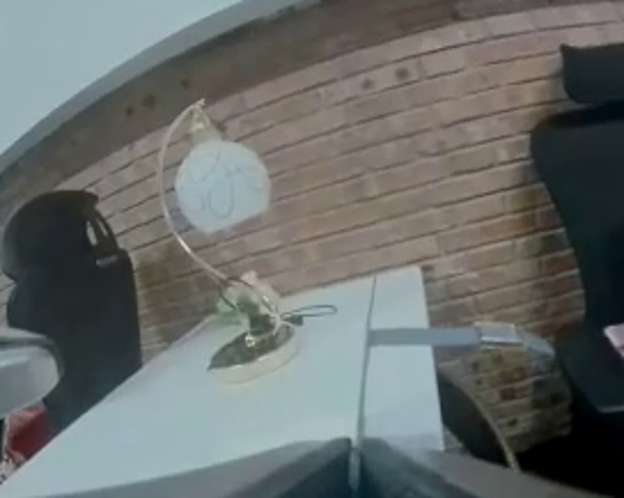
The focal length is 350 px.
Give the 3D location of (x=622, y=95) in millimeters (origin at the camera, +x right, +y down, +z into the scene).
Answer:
(626, -333, 514)

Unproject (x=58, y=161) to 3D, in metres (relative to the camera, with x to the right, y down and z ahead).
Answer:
(-0.845, -0.293, 1.031)

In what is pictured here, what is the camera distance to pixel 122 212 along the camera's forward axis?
1.00 meters

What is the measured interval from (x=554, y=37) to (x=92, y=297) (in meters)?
1.20

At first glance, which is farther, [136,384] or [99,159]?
[99,159]

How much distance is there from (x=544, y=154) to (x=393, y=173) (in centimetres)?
34.1

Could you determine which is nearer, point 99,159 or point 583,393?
point 583,393

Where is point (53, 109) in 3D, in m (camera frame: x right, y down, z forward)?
(-0.721, -0.389, 0.835)

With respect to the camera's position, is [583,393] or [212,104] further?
[212,104]

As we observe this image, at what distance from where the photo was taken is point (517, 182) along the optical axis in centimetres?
72.6

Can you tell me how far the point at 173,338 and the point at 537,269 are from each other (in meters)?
1.07

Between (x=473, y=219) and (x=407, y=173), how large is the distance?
0.641 ft

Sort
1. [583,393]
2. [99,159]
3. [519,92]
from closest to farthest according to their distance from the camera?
[583,393] → [519,92] → [99,159]

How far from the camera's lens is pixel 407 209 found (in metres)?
0.80

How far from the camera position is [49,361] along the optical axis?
1.735 ft

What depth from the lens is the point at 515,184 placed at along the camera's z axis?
2.389 ft

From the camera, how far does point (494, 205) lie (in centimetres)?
74.9

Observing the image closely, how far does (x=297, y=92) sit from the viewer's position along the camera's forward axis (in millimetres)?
813

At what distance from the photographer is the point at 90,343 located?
0.66 m

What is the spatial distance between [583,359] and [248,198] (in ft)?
1.77

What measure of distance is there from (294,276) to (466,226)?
45.5 centimetres

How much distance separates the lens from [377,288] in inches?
29.18

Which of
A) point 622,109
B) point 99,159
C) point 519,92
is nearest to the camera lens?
point 622,109
